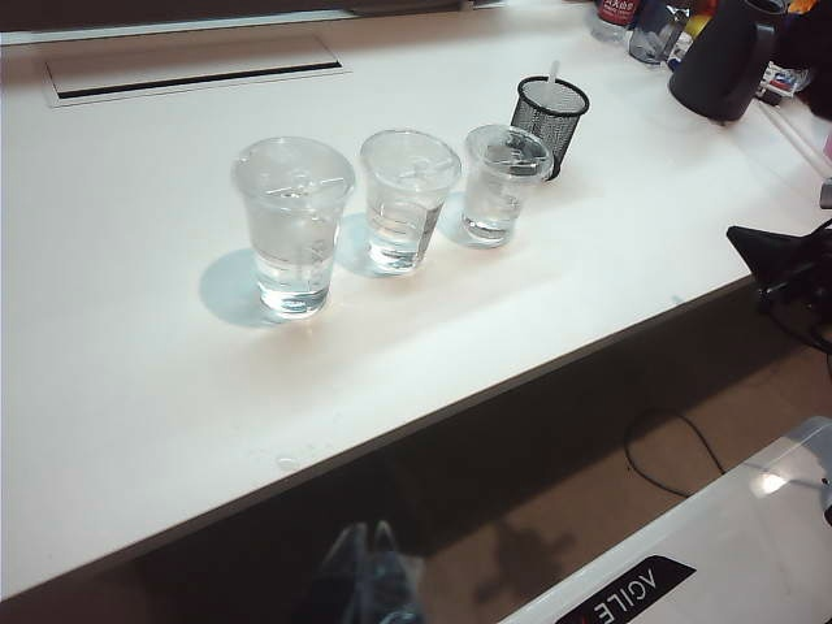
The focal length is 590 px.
Operator: If the large coffee cup at pixel 293,228 were pushed directly away from the dark jug at pixel 722,59, would it move to the right or left in the image?
Robot: left
Operator: Suppose the image is rotated so its left edge becomes the top edge. Would the large coffee cup at pixel 293,228 be below or above the dark jug at pixel 722,59?
Robot: above
